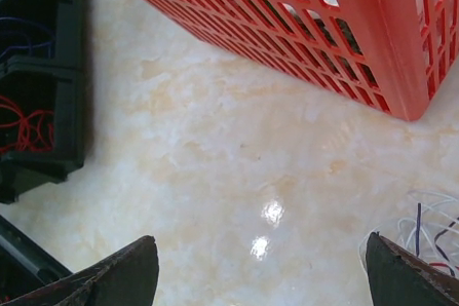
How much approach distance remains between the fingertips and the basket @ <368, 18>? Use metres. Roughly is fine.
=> 0.08 m.
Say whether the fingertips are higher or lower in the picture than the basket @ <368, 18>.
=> Lower.
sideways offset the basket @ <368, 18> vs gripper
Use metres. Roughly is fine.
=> Right by 0.04 m.
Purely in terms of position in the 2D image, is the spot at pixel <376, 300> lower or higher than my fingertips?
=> Lower.
